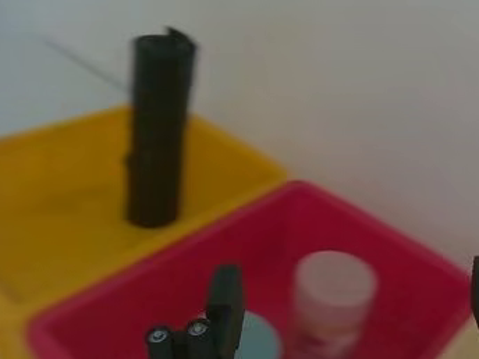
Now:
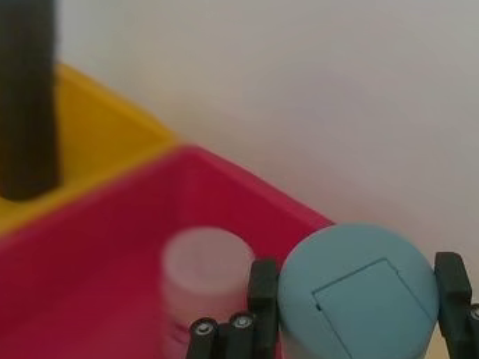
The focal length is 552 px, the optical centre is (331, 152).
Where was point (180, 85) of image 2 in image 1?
[282, 127]
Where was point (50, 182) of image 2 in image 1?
[174, 215]
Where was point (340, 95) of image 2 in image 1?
[438, 133]
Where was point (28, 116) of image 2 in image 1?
[165, 152]
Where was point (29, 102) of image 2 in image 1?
[168, 140]
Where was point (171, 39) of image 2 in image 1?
[277, 85]
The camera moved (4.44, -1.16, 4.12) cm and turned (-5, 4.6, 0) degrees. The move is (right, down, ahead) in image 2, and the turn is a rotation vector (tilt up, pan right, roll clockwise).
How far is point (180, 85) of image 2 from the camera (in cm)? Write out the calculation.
In image 1: (282, 127)
Lens distortion: small
With the camera's turn undone = (282, 127) rotated by (5, -4.6, 0) degrees = (236, 78)
Shift in x = 236 - 180 = 56 px
Pixels from centre = 236 - 331 = -95 px
Depth = (focal length * move right - pixels from centre * move ahead) / shift = (552 * 4.44 - (-95) * 4.12) / 56 = (2450.88 - (-391.4)) / 56 = 2842.28 / 56 = 50.8 cm
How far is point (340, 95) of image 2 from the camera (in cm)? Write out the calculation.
In image 1: (438, 133)
Lens distortion: small
With the camera's turn undone = (438, 133) rotated by (5, -4.6, 0) degrees = (393, 85)
Shift in x = 393 - 340 = 53 px
Pixels from centre = 393 - 331 = 62 px
Depth = (focal length * move right - pixels from centre * move ahead) / shift = (552 * 4.44 - 62 * 4.12) / 53 = (2450.88 - 255.44) / 53 = 2195.44 / 53 = 41.4 cm
